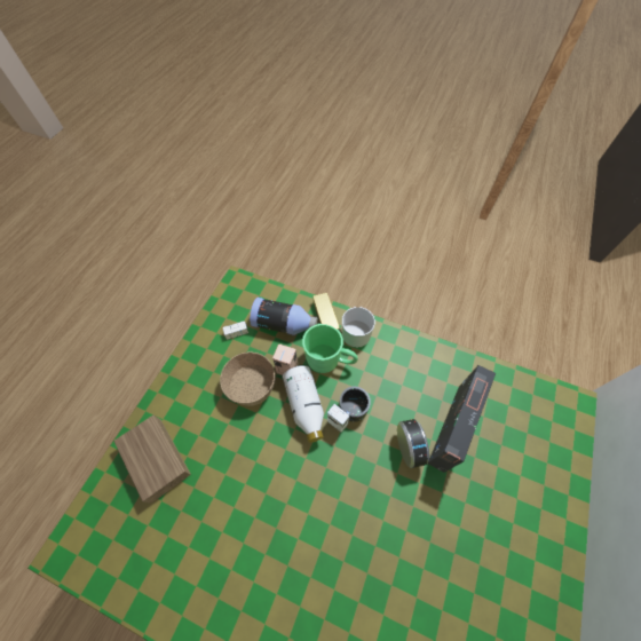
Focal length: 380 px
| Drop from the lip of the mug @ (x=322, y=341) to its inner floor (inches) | 3.2 inches |
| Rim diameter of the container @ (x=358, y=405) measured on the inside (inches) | 2.1 inches |
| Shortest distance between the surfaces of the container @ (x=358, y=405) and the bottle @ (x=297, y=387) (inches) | 1.4 inches |
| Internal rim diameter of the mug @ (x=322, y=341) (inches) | 3.0 inches |
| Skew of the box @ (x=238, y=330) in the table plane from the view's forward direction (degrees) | 72° |
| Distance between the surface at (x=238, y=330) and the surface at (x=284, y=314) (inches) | 4.6 inches |
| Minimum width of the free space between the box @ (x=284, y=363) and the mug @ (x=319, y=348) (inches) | 0.6 inches |
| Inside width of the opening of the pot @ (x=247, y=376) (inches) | 4.3 inches |
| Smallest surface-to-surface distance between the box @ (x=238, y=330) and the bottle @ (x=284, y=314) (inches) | 0.5 inches |
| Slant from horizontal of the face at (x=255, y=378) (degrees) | 0° |
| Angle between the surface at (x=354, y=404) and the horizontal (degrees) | 0° |
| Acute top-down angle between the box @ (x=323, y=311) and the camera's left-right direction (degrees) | 74° |
